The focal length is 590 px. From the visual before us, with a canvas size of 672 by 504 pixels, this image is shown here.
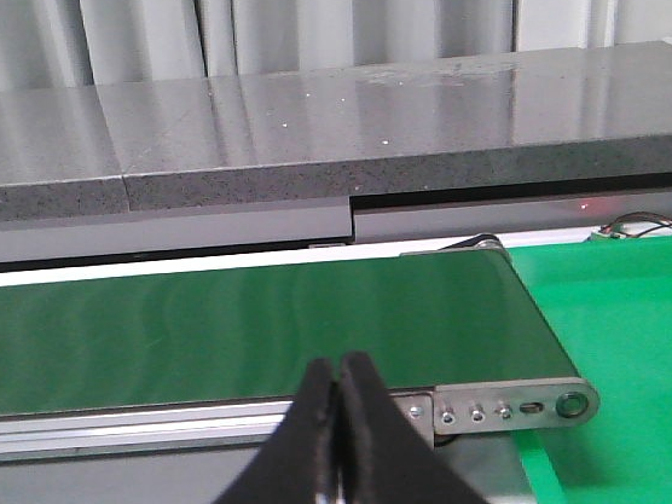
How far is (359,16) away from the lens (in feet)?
3.747

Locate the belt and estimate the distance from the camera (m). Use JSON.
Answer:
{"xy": [252, 319], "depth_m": 0.372}

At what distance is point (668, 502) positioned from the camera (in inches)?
12.17

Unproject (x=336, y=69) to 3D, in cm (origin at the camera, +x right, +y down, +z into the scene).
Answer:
(0.1, -35.1, 113.9)

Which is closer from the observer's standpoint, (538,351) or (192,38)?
(538,351)

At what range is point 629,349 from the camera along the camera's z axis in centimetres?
42.3

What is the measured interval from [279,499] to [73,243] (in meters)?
0.614

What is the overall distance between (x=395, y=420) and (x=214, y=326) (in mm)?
294

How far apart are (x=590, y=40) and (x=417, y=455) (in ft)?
3.971

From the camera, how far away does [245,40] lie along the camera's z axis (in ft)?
3.770

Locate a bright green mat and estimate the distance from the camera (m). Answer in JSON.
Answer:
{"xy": [639, 360], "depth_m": 0.411}

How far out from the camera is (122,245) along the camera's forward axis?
624mm

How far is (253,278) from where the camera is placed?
1.374 ft

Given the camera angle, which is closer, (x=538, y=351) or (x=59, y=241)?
(x=538, y=351)

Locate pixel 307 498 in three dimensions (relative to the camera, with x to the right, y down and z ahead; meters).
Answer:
(-0.003, 0.028, 0.069)

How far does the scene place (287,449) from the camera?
8.1 centimetres

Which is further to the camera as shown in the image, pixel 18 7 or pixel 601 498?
pixel 18 7

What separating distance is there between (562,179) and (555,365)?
1.077 ft

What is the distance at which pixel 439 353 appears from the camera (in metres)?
0.325
